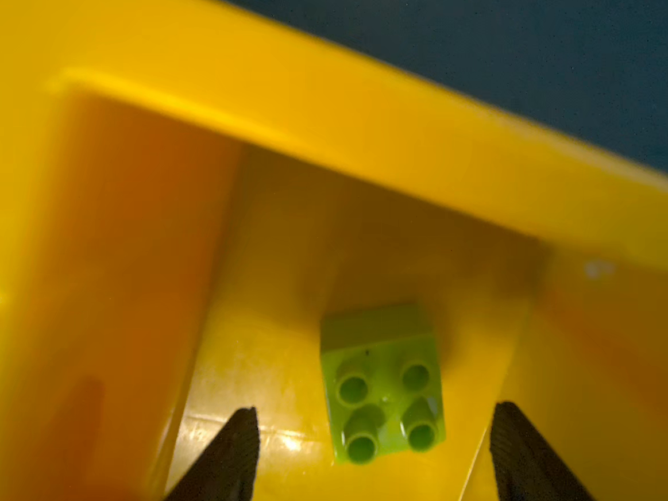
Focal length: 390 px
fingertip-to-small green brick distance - 1.7 centimeters
